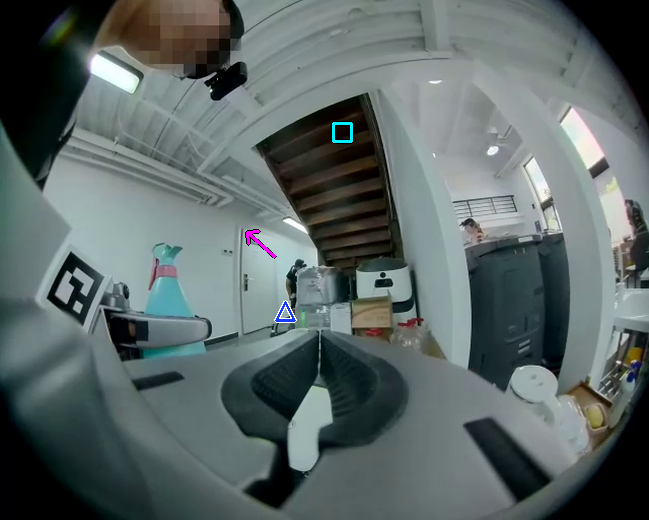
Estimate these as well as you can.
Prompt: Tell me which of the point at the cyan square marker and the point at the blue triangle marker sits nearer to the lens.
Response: The point at the cyan square marker.

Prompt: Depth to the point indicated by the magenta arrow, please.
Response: Around 9.2 ft.

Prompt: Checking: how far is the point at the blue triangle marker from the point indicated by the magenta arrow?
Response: Around 6.4 ft.

